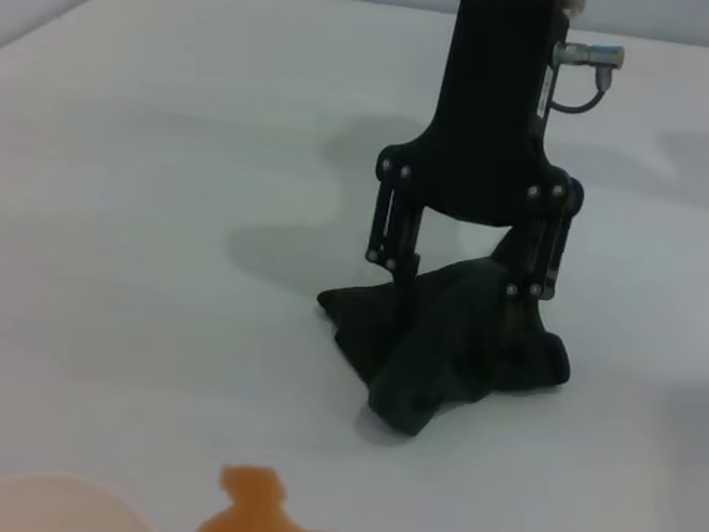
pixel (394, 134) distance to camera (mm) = 633
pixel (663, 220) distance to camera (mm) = 556
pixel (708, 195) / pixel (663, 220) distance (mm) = 55
